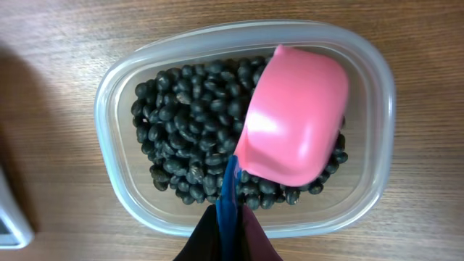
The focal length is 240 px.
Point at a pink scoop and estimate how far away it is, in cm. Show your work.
Location: (300, 96)
Edges: (274, 180), (314, 54)
Apparent size = √((314 − 274)² + (180 − 54)²) = 132 px
Physical size ≈ 6.6 cm
Distance from the camera = focal length × physical size / apparent size = 240 × 6.6 / 132 = 12.0 cm
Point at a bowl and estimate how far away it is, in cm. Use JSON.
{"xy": [324, 212], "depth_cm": 13.9}
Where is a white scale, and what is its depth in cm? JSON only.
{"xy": [17, 234], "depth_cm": 24.9}
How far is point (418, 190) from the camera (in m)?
0.198
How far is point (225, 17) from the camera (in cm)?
17.9
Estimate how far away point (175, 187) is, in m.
0.159
